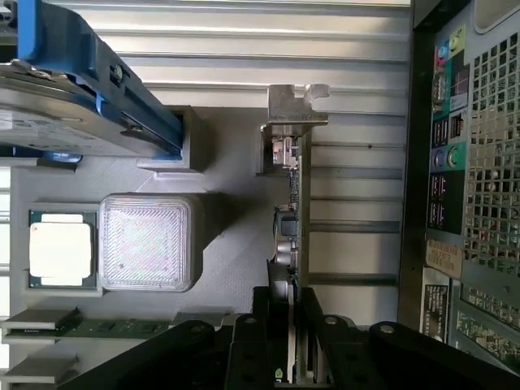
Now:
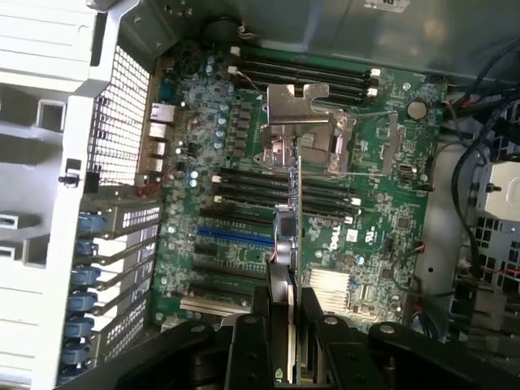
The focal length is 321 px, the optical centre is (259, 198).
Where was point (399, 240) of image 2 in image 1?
out of view
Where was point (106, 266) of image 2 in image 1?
out of view
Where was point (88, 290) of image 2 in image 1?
out of view
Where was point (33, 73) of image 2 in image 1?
[197, 85]
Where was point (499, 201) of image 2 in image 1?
out of view
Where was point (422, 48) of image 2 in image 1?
out of view
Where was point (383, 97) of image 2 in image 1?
out of view
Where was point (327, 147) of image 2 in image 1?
out of view
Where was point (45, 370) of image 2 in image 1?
out of view
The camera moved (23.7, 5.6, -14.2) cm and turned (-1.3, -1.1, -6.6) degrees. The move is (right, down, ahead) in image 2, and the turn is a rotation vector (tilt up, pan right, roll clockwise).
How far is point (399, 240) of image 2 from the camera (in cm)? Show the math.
Same point in image 1: out of view, so can't triangulate
Estimated depth ≈ 34.6 cm
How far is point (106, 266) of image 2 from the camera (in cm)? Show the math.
Same point in image 1: out of view, so can't triangulate
Estimated depth ≈ 25.0 cm
